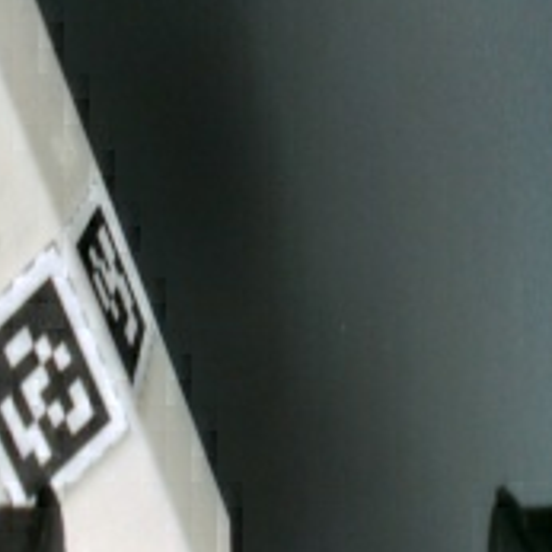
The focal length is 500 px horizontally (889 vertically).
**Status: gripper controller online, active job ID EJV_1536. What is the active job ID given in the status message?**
The active job ID is EJV_1536.

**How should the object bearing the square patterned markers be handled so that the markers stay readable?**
Grip it away from the markers so they don't get covered, scratched or peeled.

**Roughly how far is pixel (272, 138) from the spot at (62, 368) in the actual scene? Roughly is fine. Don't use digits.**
Two inches

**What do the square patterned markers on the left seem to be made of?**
Printed paper or sticker material

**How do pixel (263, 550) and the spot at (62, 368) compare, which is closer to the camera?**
The spot at (62, 368)

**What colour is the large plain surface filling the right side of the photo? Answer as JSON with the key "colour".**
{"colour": "dark grey"}

